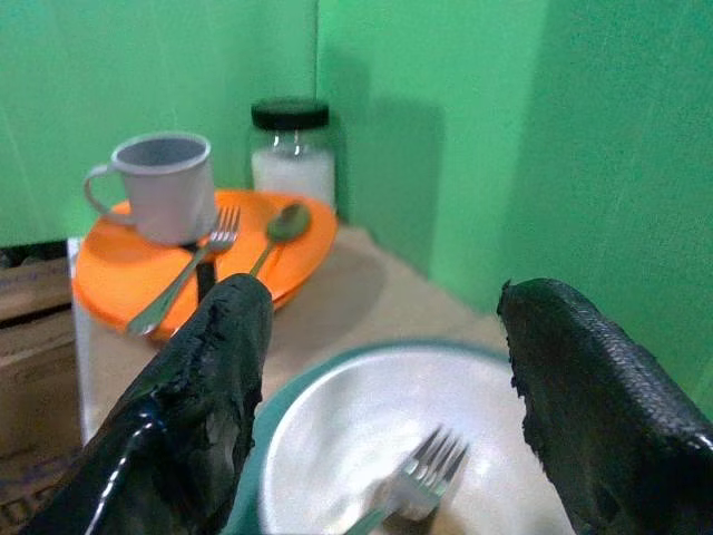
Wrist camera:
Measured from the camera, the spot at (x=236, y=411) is 7.4cm away.
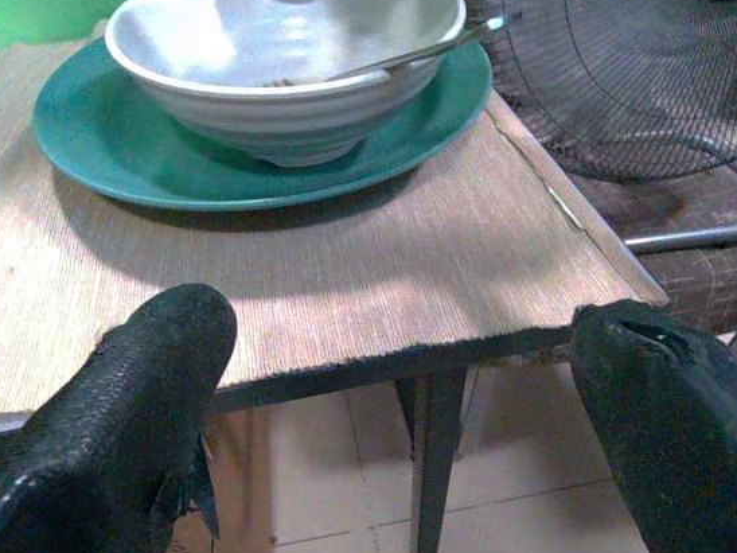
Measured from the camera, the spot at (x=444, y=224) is 22.2cm away.
